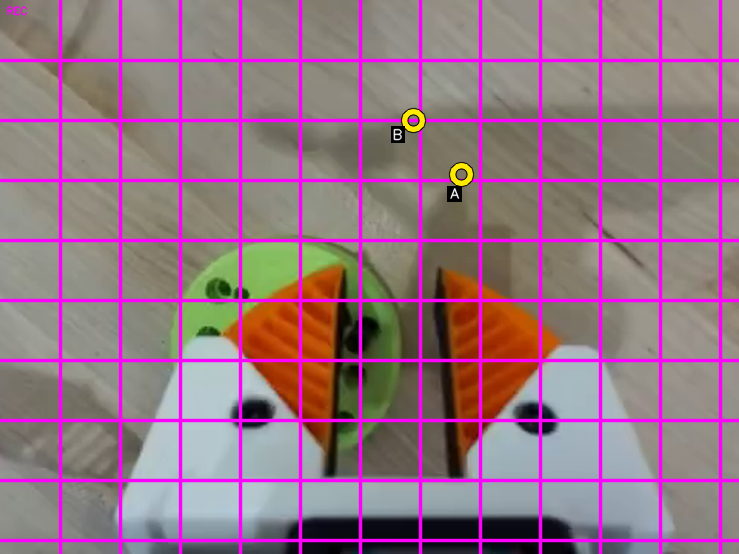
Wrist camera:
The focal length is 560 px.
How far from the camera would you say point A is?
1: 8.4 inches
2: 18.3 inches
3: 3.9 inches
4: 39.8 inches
1
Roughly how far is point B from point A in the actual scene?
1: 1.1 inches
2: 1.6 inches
1
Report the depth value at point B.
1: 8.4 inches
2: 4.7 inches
1
